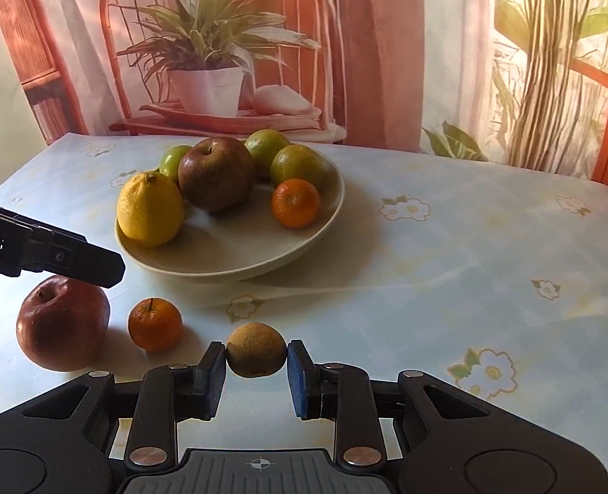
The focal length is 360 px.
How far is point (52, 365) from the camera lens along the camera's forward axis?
0.174 m

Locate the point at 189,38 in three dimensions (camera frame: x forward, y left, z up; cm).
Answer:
(46.7, 16.2, 32.1)

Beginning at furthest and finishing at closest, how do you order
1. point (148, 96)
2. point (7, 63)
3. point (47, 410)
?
point (7, 63) → point (148, 96) → point (47, 410)

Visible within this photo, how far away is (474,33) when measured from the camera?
366 mm

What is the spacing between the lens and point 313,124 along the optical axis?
522 millimetres

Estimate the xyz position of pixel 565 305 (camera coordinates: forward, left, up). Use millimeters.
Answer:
(217, -198, -39)

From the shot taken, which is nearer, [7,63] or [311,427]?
[311,427]

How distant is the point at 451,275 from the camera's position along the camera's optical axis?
0.248 meters

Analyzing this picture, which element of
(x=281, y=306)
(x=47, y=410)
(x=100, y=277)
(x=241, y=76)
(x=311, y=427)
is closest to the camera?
(x=47, y=410)

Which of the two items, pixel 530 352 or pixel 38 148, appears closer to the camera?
pixel 530 352

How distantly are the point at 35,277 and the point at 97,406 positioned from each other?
0.964 feet

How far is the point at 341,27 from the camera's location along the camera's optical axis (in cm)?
41.1

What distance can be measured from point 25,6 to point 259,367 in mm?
811

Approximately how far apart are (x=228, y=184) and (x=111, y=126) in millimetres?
521

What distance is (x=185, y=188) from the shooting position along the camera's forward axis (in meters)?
0.282

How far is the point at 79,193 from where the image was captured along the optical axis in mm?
378

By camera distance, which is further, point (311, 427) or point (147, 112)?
point (147, 112)

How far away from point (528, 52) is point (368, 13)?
213mm

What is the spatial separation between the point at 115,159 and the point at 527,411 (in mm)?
515

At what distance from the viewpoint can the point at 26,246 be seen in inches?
4.18

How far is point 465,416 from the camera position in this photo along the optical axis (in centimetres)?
7.3

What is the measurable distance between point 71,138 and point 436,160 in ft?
1.967

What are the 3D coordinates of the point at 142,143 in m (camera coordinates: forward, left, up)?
(0.466, 0.225, 0.151)
